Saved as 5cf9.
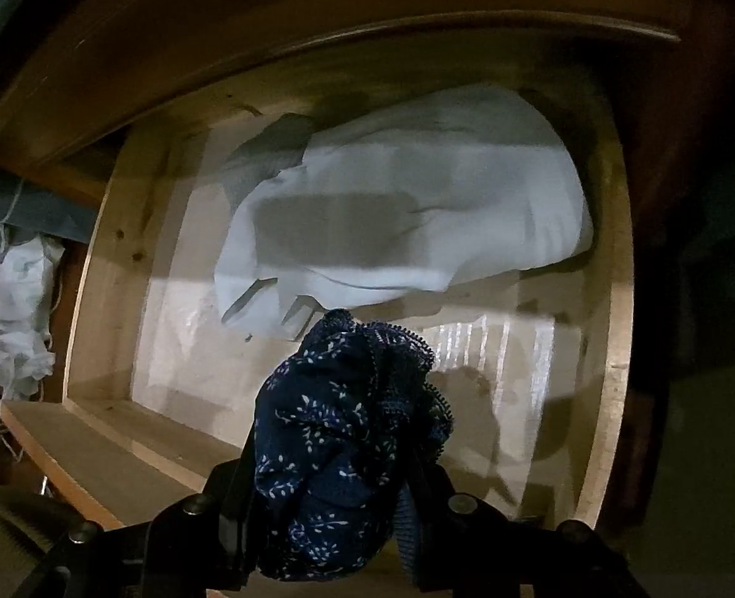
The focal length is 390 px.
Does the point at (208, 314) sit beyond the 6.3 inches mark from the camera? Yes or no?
yes
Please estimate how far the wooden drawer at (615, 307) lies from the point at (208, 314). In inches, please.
10.3
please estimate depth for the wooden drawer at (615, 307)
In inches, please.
4.7
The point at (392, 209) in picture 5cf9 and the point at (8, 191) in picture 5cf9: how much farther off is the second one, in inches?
1.2
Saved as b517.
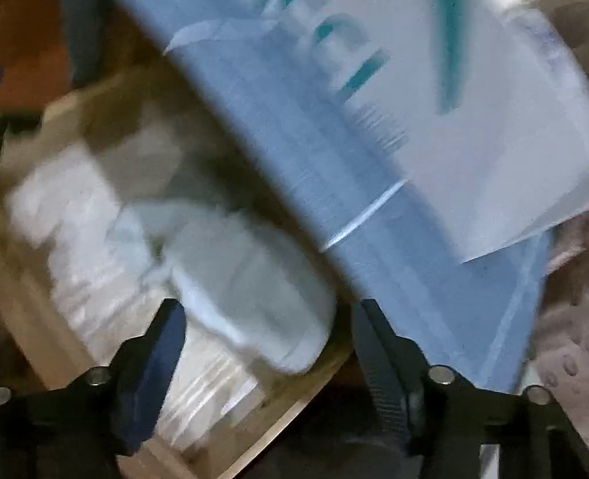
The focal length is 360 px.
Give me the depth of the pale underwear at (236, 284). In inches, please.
12.3
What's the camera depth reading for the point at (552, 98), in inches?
4.8
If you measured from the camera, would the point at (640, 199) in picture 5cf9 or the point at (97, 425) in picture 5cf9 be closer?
point at (640, 199) in picture 5cf9
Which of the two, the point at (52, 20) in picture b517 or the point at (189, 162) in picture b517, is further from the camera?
point at (52, 20) in picture b517
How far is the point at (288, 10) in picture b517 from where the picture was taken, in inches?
7.4
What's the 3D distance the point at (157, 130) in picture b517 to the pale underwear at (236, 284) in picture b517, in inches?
7.9
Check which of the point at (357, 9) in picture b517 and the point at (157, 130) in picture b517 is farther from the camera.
point at (157, 130) in picture b517
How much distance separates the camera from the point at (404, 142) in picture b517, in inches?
7.6
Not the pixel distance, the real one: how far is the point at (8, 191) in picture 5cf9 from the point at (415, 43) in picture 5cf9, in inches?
13.2
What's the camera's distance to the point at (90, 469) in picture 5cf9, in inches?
5.8
